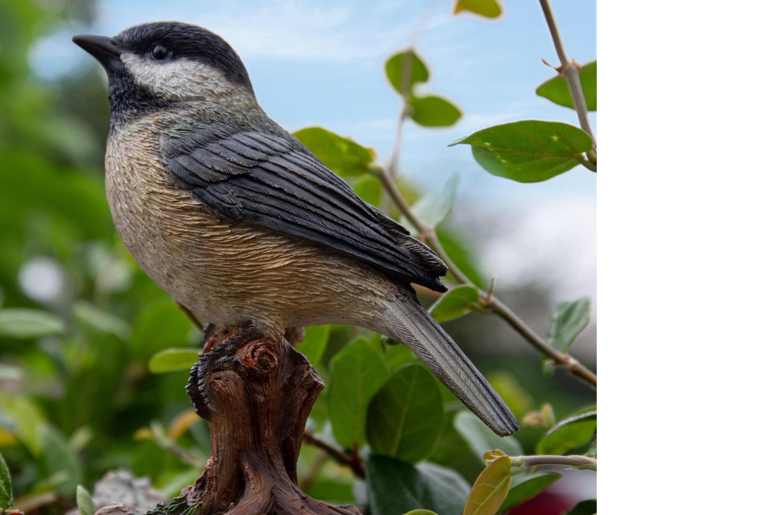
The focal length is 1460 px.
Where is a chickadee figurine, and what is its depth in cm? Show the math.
Position in the image: (257, 208)
Endpoints: (73, 41), (510, 433)
Size in pixels = sqrt((510 - 73)^2 + (433 - 41)^2) = 587 px
Real size: about 13.0 cm
Depth = focal length * real size / size in pixels = 1460 * 13.0 / 587 = 32.3 cm
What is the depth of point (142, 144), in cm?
33.4
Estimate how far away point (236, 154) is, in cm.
32.5
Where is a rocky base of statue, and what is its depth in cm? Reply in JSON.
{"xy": [249, 491], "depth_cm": 31.5}
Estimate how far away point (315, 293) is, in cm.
32.0
